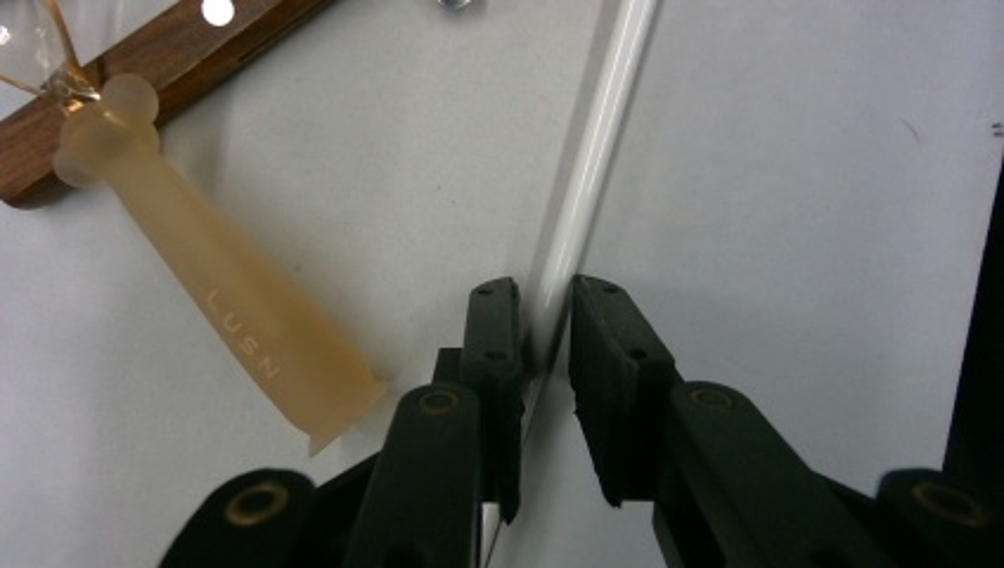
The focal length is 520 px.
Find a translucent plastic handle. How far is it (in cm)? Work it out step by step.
Location: (304, 363)
Opposite edges: (84, 106), (358, 414)
Size in the image = sqrt((358 - 84)**2 + (414 - 106)**2) = 412 px
Actual size ~ 7.7 cm
Depth = focal length * actual size / size in the image = 520 * 7.7 / 412 = 9.7 cm
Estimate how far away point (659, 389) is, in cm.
7.0
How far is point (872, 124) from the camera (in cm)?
10.6
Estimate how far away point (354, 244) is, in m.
0.112
